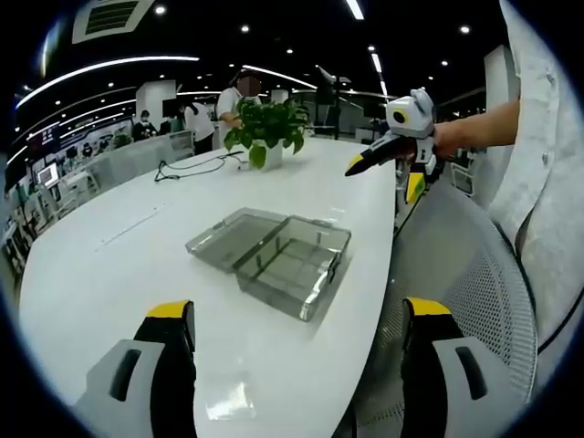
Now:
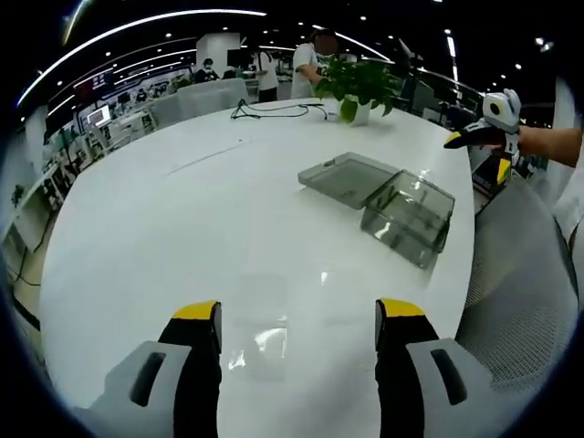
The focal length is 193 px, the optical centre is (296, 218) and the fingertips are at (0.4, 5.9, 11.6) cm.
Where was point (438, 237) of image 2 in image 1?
[324, 285]
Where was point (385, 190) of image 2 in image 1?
[266, 246]
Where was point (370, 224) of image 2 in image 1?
[248, 285]
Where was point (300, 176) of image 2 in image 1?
[188, 246]
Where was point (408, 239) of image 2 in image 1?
[281, 299]
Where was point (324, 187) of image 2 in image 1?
[206, 255]
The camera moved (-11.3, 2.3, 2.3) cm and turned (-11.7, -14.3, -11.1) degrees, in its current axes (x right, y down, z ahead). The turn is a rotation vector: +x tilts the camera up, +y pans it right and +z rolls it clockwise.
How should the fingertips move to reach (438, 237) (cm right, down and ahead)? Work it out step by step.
Match in image 1: (324, 285)
Lens distortion: too large to triangulate
Depth by eye ≈ 22.4 cm
Right of the camera ≈ 20.7 cm
Down from the camera ≈ 2.9 cm
Offset = (right, down, depth) − fingertips = (20.7, 2.9, 22.4) − (0.4, 5.9, 11.6) = (20.3, -3.0, 10.8) cm
Is that point where the fingertips would close? no
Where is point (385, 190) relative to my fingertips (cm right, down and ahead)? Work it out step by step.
Match in image 1: (266, 246)
Lens distortion: too large to triangulate
Depth by eye ≈ 27.8 cm
Right of the camera ≈ 14.0 cm
Down from the camera ≈ -4.4 cm
Offset = (right, down, depth) − fingertips = (14.0, -4.4, 27.8) − (0.4, 5.9, 11.6) = (13.6, -10.3, 16.2) cm
Is that point where the fingertips would close? no
